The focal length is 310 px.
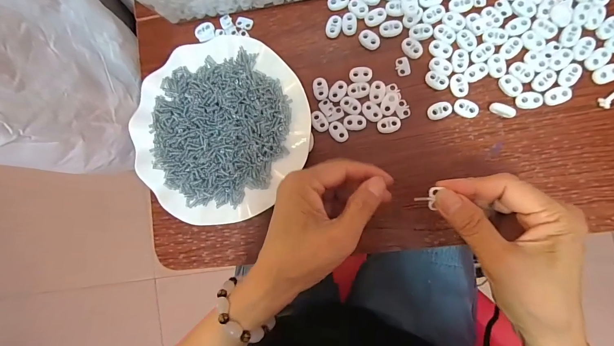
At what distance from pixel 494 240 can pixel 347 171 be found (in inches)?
4.35

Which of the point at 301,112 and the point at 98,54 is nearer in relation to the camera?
the point at 301,112

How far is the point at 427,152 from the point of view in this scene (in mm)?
307

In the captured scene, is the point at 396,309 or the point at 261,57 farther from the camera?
the point at 396,309

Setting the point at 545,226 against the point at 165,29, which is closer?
the point at 545,226

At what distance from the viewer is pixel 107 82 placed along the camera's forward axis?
23.96 inches

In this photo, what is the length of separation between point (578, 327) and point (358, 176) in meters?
0.17

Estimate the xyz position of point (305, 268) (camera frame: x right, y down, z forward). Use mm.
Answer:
(-1, 67, 217)

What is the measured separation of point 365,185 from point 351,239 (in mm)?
44

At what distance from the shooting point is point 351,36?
1.060 feet

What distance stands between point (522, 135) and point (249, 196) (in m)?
0.27

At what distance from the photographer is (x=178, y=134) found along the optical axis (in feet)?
1.06

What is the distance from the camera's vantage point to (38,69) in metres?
0.51

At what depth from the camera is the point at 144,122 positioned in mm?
326

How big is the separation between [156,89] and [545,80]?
38.3 centimetres

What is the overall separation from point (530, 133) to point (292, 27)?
26.3 cm

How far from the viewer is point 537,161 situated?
11.58 inches

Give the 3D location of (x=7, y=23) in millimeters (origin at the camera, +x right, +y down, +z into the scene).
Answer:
(-465, -231, 482)

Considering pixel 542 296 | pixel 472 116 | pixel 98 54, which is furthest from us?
pixel 98 54

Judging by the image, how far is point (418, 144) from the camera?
308 mm

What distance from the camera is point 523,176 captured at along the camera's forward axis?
295mm

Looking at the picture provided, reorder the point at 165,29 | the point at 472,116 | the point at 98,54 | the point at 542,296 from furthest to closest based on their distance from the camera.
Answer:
the point at 98,54, the point at 165,29, the point at 472,116, the point at 542,296

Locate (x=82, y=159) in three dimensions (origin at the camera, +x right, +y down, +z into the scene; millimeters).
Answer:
(-420, -26, 583)
